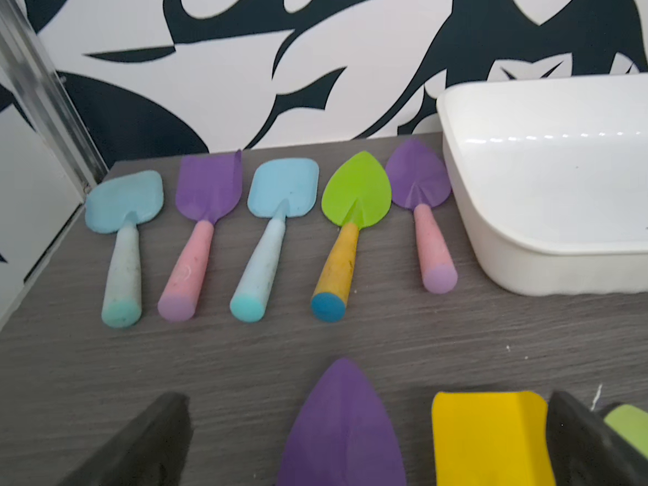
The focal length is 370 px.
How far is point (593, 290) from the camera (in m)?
0.27
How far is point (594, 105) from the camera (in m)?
0.43
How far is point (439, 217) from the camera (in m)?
0.36
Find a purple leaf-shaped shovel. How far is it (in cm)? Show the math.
Location: (342, 476)
Opposite edges: (283, 454), (400, 454)
Apparent span = 400 − 283 = 117 px
Real span ≈ 6.6 cm
Distance = focal length × real span / apparent span = 370 × 6.6 / 117 = 20.9 cm
